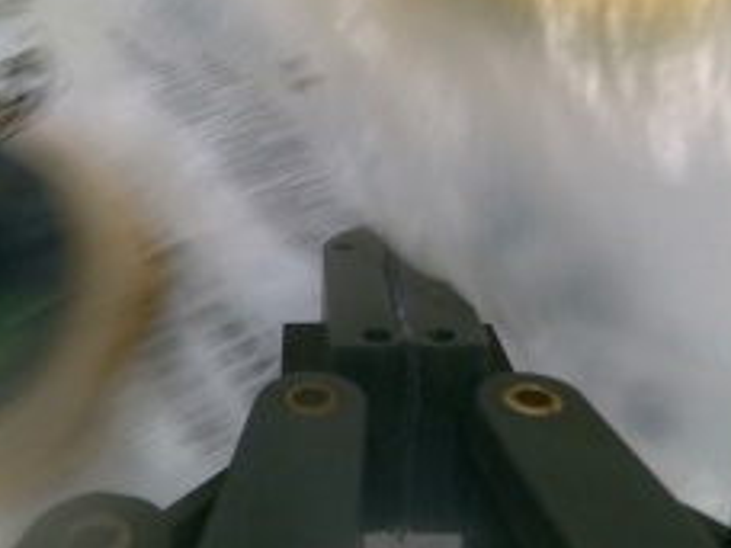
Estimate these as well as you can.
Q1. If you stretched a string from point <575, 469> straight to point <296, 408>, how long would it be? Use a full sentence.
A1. Point <575, 469> and point <296, 408> are 2.7 cm apart.

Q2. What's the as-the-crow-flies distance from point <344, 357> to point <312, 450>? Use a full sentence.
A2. The segment joining point <344, 357> and point <312, 450> has a length of 1.7 cm.

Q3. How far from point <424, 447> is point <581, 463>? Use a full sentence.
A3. A straight line from point <581, 463> to point <424, 447> would be 2.2 cm long.

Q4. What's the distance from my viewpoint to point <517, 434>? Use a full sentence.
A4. From the viewpoint of this photo, point <517, 434> is 6.9 cm away.

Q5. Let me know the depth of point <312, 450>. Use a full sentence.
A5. From the lens, point <312, 450> is about 6.5 cm away.

